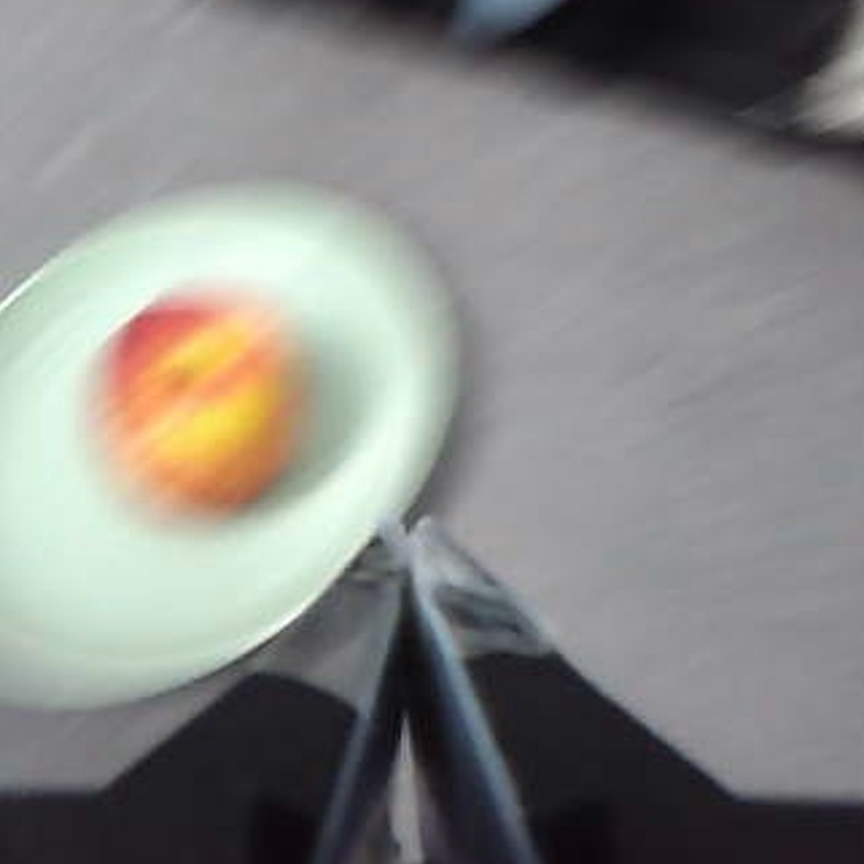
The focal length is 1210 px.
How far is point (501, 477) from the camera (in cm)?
43.7
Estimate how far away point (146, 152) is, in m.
0.565
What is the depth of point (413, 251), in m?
0.505
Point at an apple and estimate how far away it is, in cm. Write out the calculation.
Position in the image: (200, 383)
Edges: (200, 294), (200, 510)
Size in the image = 510 - 294 = 216 px
Physical size ≈ 7.4 cm
Depth = focal length · physical size / size in the image = 1210 · 7.4 / 216 = 41.5 cm
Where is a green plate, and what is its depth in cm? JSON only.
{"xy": [60, 593], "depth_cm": 43.5}
